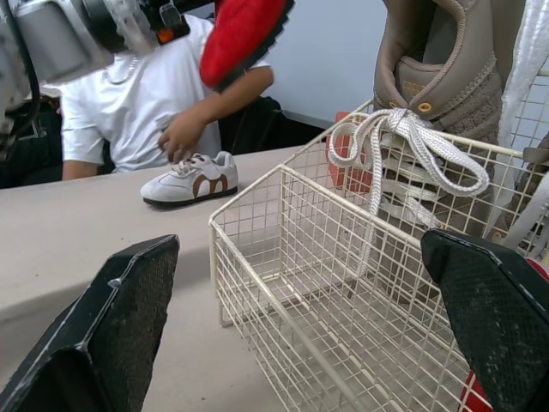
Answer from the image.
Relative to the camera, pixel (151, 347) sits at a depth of 78mm.
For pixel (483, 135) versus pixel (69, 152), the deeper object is pixel (69, 152).
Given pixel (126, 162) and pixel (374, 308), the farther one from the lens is pixel (126, 162).
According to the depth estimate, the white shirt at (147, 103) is 850mm from the camera.
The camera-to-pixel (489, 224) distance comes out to 196mm.
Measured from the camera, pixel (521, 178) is 184mm away.
